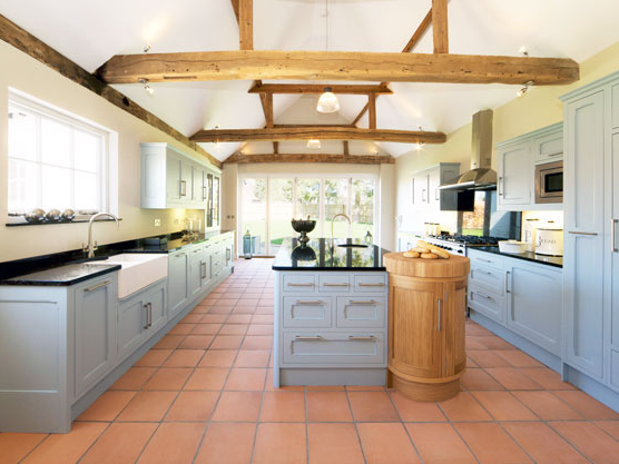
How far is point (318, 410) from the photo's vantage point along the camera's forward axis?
2.02 meters

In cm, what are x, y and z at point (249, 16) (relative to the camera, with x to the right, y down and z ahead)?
(-57, -206, 299)

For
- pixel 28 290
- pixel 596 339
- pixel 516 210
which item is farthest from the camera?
pixel 516 210

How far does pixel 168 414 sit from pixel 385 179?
291 inches

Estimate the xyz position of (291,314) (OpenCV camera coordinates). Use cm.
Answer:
(-13, 59, 224)

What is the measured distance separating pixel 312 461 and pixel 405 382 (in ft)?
2.91

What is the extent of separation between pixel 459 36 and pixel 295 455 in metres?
4.27

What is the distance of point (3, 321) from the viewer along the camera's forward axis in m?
1.75

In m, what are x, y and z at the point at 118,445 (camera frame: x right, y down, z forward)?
(-1.03, 1.15, 1.69)

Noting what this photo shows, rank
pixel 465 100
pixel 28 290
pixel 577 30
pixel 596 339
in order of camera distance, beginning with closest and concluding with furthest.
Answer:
pixel 28 290, pixel 596 339, pixel 577 30, pixel 465 100

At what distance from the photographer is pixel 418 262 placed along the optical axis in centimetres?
207

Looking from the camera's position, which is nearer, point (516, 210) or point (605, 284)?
point (605, 284)

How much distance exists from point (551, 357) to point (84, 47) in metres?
4.69

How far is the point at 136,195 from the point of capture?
148 inches

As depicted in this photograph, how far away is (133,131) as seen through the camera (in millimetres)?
3664

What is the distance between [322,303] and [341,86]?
477cm

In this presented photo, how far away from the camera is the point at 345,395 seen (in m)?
2.18

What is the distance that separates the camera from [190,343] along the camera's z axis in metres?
3.06

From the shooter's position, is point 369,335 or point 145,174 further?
point 145,174

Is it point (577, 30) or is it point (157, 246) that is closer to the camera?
point (577, 30)

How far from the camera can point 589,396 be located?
2.20 metres

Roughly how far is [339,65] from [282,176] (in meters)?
5.48

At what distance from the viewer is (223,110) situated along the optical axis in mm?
5488
